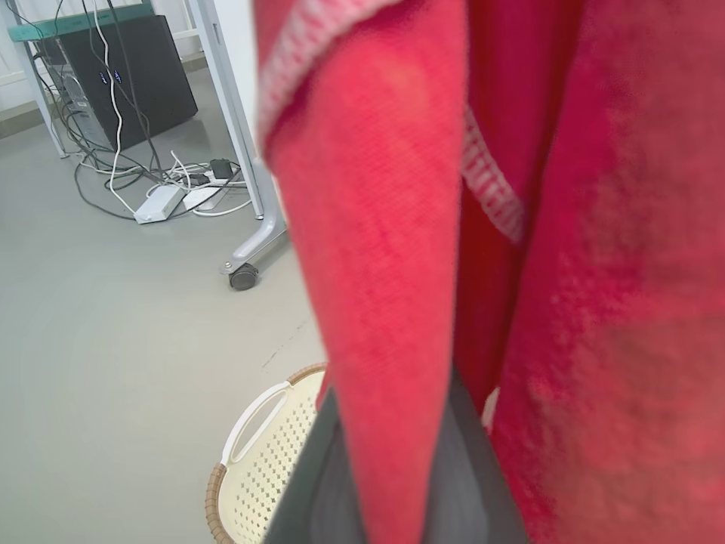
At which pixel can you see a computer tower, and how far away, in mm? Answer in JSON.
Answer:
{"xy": [125, 75], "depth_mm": 1606}

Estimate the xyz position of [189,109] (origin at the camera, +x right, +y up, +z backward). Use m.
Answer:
(-0.891, 0.840, -1.971)

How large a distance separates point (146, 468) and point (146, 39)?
181.9cm

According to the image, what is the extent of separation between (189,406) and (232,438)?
275 mm

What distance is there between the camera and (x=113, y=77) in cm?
154.9

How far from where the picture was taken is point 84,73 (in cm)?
145.7

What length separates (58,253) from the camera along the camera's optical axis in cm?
108.2

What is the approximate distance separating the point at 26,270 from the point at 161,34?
50.82 inches

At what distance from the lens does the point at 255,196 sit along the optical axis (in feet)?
3.532

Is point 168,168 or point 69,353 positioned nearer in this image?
point 69,353

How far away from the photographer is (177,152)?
162.1cm

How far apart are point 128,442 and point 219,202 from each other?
2.548 feet

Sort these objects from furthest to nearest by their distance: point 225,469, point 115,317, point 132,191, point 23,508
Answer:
point 132,191 → point 115,317 → point 23,508 → point 225,469

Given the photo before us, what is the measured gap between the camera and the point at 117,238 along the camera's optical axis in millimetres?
1106

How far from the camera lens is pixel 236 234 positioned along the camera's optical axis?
3.459 feet

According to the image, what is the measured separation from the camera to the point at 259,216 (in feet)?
3.641

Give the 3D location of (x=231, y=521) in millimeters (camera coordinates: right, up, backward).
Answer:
(-140, -266, -403)

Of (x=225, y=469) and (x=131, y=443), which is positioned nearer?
(x=225, y=469)
